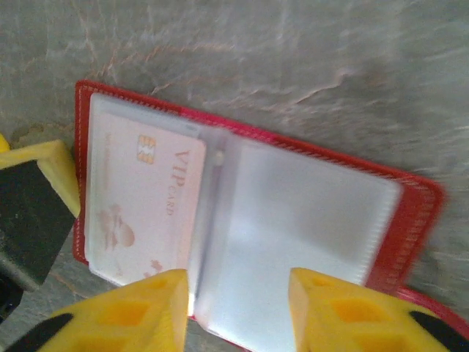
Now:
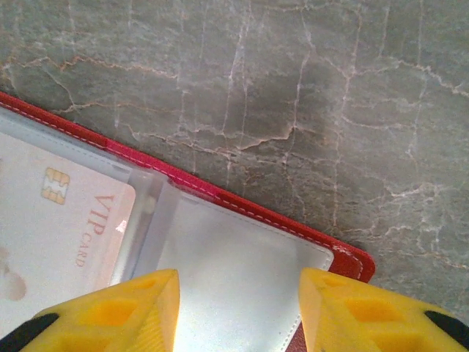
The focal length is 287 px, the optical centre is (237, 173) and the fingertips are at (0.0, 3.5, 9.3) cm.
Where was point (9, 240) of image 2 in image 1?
[119, 198]
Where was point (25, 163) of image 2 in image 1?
[124, 134]
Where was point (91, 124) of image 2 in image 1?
[171, 100]
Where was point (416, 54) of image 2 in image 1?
out of view
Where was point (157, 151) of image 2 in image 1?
[224, 115]
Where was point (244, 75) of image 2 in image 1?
[292, 33]
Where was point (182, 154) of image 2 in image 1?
[244, 115]
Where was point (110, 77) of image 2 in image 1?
[181, 59]
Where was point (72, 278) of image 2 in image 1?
[165, 226]
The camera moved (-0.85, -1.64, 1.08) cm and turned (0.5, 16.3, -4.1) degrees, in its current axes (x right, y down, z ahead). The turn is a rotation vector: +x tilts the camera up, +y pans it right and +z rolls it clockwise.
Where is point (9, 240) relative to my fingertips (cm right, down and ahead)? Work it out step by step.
Same point in image 1: (119, 198)
Lens distortion: small
Corrected for the turn = (119, 198) rotated by (-0.5, -16.3, 4.1) degrees = (5, 192)
Disparity in y = 192 - 240 = -48 px
Pixels from centre = 192 - 173 = 19 px
Depth = (focal length · move down - pixels from centre · move ahead) / disparity = (287 · (-1.64) - 19 · 1.08) / (-48) = (-470.68 - 20.52) / (-48) = -491.2 / (-48) = 10.2 cm
Right of the camera = (x - centre x) · depth / focal length = (9 - 237) · 10.2 / 287 = -8.1 cm
Down from the camera = (y - centre y) · depth / focal length = (240 - 173) · 10.2 / 287 = 2.4 cm
From the fingertips = (right, down, depth) - fingertips = (-8.1, 2.4, 10.2) - (0.0, 3.5, 9.3) = (-8.1, -1.1, 0.9) cm
Between the fingers? no
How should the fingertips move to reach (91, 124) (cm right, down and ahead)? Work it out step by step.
Same point in image 1: (171, 100)
Lens distortion: small
Corrected for the turn = (171, 100) rotated by (-0.5, -16.3, 4.1) degrees = (83, 86)
Disparity in y = 86 - 124 = -38 px
Pixels from centre = 86 - 173 = -87 px
Depth = (focal length · move down - pixels from centre · move ahead) / disparity = (287 · (-1.64) - (-87) · 1.08) / (-38) = (-470.68 - (-93.96)) / (-38) = -376.72 / (-38) = 9.9 cm
Right of the camera = (x - centre x) · depth / focal length = (91 - 237) · 9.9 / 287 = -5.0 cm
Down from the camera = (y - centre y) · depth / focal length = (124 - 173) · 9.9 / 287 = -1.7 cm
From the fingertips = (right, down, depth) - fingertips = (-5.0, -1.7, 9.9) - (0.0, 3.5, 9.3) = (-5.0, -5.2, 0.6) cm
Between the fingers? no
